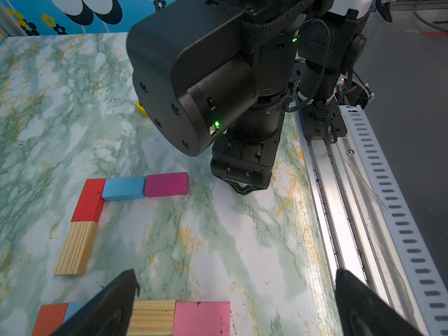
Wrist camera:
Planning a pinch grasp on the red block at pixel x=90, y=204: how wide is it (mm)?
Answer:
Around 35 millimeters.
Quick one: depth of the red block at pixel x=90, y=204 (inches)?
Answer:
Around 11.4 inches.
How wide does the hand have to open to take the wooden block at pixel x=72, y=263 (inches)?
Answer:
Around 1.3 inches.
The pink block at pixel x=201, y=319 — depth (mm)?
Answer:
Around 220 millimeters.
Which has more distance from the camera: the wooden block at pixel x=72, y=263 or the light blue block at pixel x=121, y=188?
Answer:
The light blue block.
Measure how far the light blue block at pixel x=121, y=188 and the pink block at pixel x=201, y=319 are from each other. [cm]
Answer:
Around 19.4 centimeters.
